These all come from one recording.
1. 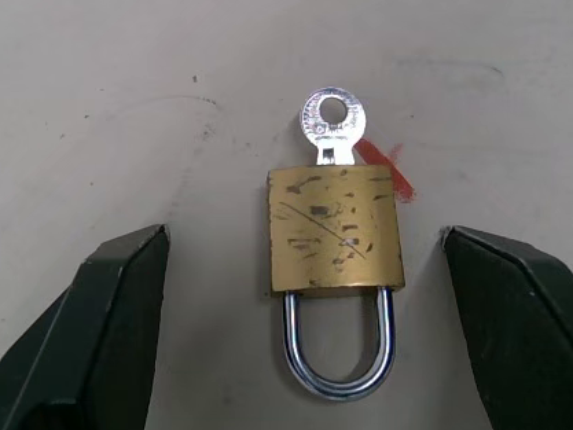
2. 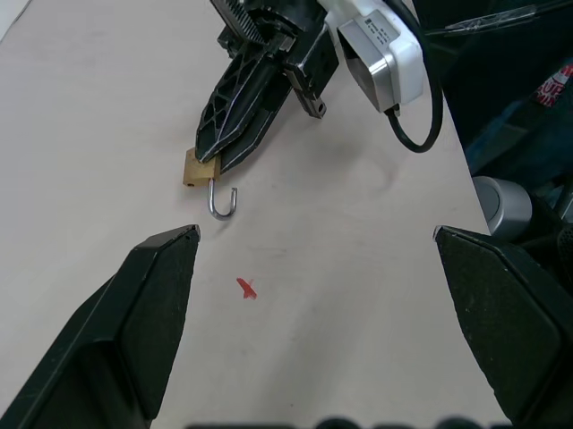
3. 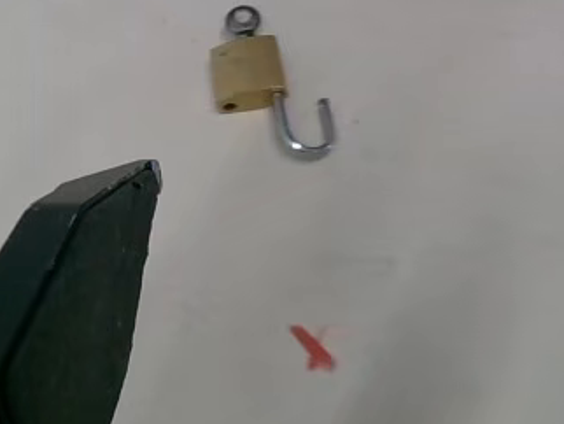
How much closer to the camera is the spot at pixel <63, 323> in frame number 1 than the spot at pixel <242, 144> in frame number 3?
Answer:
6.0 inches
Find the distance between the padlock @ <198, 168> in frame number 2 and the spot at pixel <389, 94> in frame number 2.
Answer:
4.4 inches
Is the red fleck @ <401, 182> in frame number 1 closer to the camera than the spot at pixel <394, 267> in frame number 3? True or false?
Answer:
true
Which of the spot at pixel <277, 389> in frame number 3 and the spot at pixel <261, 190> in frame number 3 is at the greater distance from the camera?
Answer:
the spot at pixel <261, 190> in frame number 3
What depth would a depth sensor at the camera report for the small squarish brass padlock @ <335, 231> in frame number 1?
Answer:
3.7 inches
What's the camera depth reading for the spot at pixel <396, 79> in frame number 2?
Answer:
6.7 inches
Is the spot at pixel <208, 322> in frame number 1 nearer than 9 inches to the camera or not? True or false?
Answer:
true
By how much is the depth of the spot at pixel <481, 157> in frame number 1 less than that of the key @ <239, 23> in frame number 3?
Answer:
5.3 inches
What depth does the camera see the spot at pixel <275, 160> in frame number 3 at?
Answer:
8.5 inches
